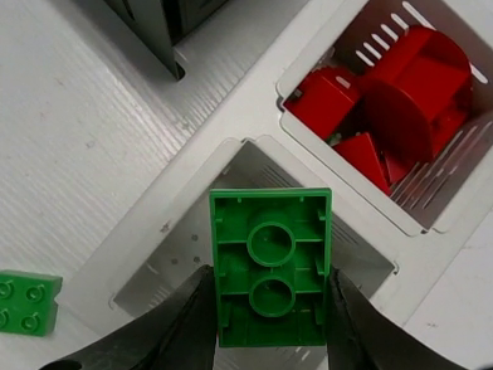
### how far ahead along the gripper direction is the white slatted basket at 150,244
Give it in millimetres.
Around 21 mm.

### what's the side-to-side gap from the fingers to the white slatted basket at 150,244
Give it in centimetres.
4.4 cm left.

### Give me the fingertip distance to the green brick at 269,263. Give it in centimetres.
Around 1.2 cm.

